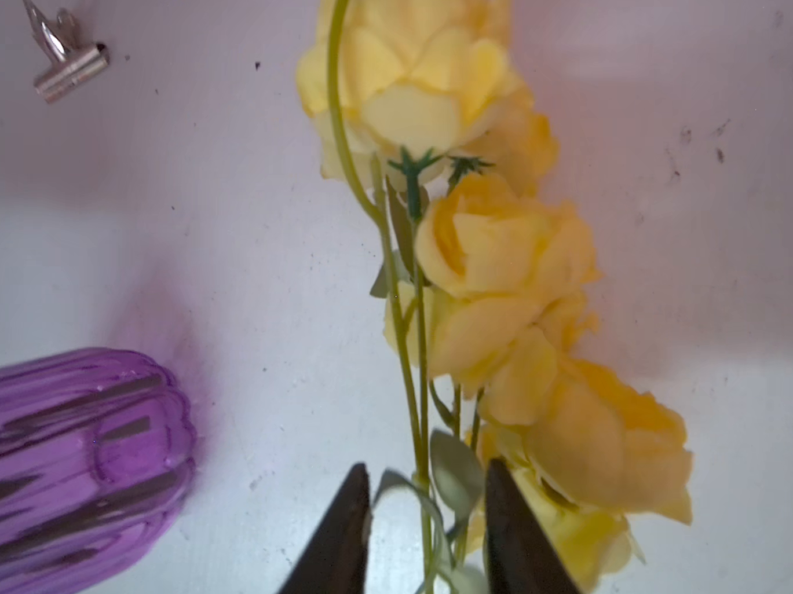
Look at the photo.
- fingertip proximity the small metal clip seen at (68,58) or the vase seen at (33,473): the vase
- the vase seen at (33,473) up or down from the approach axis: down
